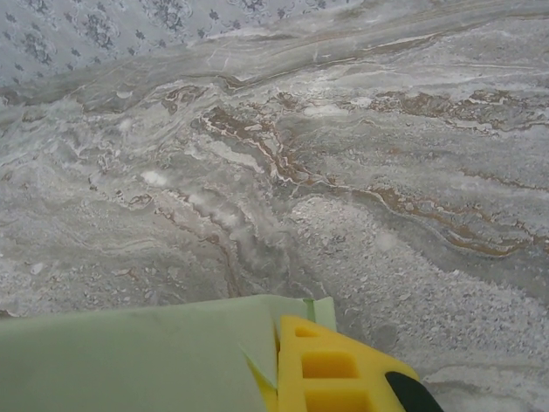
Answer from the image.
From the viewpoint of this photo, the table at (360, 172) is 9 in away.
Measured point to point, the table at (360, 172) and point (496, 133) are 4 in apart.
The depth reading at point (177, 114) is 14 in.
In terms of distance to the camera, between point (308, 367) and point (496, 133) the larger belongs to point (496, 133).
